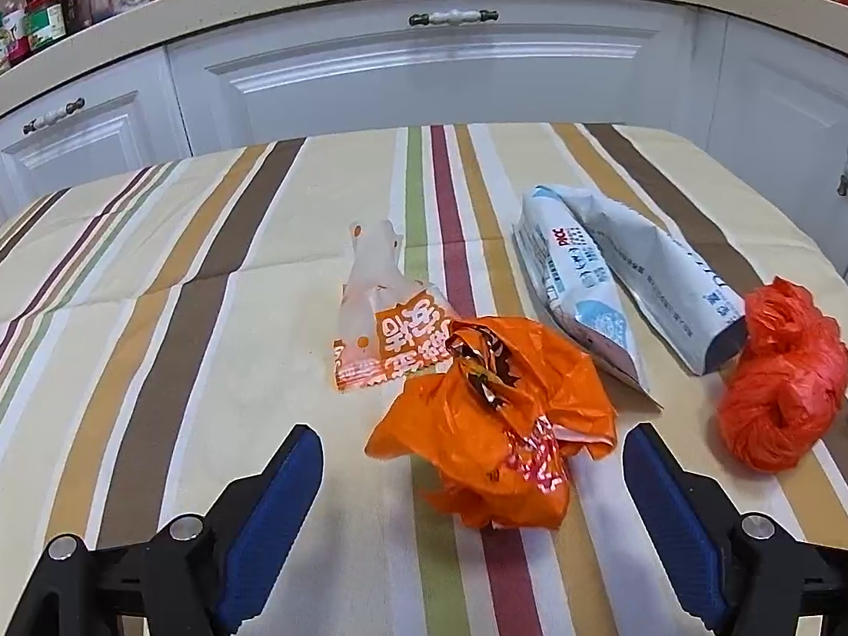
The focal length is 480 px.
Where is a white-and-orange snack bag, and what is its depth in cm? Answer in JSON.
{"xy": [380, 305], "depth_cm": 18.2}
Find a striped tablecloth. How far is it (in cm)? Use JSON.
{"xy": [127, 428], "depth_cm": 15.6}
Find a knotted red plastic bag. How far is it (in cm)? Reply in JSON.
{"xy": [780, 397], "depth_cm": 12.2}
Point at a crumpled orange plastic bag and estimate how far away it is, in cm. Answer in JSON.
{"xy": [512, 420], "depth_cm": 11.6}
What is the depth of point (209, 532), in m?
0.066
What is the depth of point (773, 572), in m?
0.057
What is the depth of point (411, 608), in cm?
11.4
